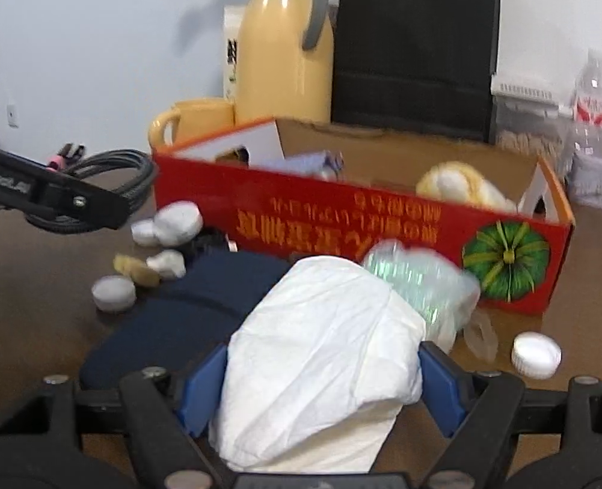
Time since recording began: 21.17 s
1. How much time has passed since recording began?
21.17 s
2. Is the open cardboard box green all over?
No, it's mainly red.
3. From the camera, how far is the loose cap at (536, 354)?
Around 22.5 cm
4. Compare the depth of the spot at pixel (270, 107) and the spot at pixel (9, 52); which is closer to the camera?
The spot at pixel (270, 107)
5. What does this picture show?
It shows a gripper holding a crumpled white item over a cluttered table, with an open red cardboard box behind it.
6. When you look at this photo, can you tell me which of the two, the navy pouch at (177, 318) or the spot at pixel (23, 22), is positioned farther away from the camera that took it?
The spot at pixel (23, 22)
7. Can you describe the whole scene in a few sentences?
A gripper with blue pads holds a crumpled white item above a brown table. Behind it are a dark blue pouch-like item, some small white round objects, a clear plastic bag and an open red cardboard box with a few things inside. Further back are a yellow jug, a yellow mug, a black panel and a clear bottle against a pale wall.
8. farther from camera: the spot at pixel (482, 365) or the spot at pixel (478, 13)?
The spot at pixel (478, 13)
